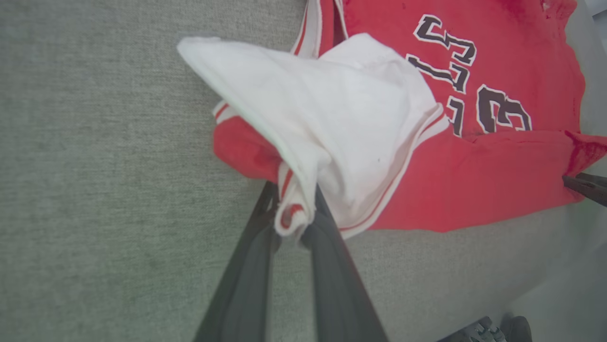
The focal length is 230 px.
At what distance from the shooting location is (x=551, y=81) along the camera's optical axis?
0.242 meters

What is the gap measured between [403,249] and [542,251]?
19.7 centimetres

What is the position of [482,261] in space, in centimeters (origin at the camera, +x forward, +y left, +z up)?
(19.2, -15.5, -8.5)

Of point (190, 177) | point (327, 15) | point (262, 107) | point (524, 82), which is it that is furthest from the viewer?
point (524, 82)

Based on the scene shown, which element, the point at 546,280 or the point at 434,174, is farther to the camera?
the point at 546,280

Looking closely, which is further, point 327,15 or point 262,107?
point 327,15

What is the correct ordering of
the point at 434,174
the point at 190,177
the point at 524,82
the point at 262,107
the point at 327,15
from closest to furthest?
the point at 262,107, the point at 190,177, the point at 327,15, the point at 434,174, the point at 524,82

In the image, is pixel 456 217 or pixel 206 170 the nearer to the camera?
pixel 206 170

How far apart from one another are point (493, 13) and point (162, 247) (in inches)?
13.09

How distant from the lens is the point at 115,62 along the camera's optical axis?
0.110m

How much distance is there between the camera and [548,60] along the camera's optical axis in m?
0.245

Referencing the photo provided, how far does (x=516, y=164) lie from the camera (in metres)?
0.202

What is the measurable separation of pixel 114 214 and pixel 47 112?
0.055 meters

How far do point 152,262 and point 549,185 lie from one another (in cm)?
34.8

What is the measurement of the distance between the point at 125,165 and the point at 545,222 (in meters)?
0.365

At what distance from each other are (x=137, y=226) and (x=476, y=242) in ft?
0.790

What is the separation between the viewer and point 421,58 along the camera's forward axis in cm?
17.3

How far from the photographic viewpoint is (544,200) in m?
0.223

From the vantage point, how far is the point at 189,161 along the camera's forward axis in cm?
11.6

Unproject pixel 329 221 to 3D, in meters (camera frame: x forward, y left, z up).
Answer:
(0.075, -0.009, -0.019)

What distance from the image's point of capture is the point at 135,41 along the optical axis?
0.114 m

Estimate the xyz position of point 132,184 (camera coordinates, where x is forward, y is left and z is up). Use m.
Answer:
(0.107, 0.079, -0.010)

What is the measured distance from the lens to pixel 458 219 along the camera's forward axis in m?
0.179
